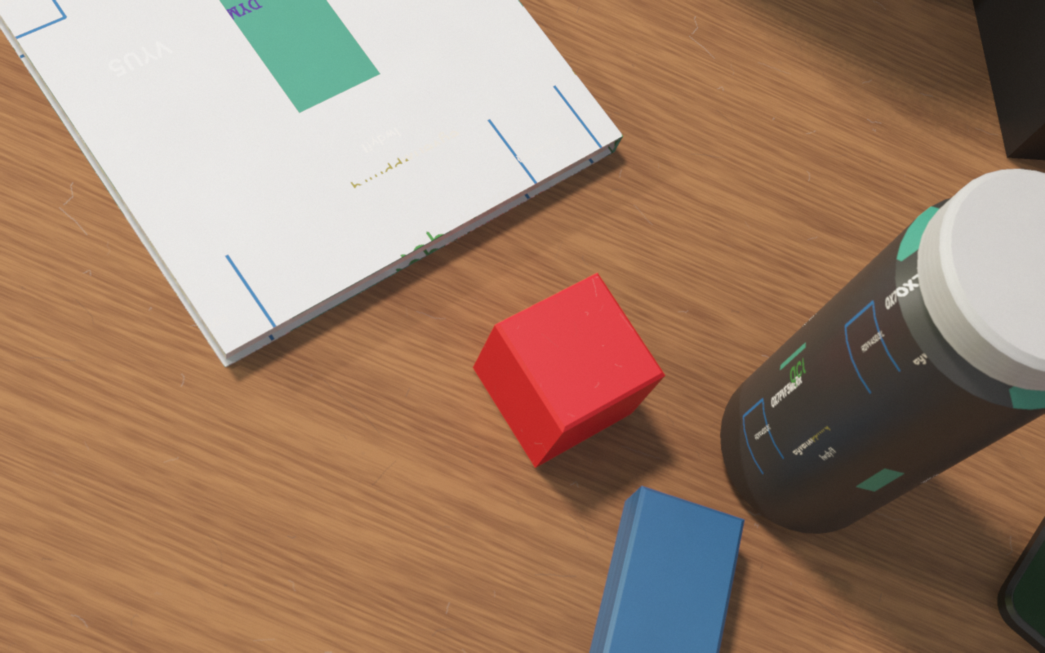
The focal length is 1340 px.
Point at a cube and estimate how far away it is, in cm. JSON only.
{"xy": [566, 369], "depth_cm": 41.3}
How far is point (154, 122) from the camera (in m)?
0.445
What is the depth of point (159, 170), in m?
0.439
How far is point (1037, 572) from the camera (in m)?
0.457
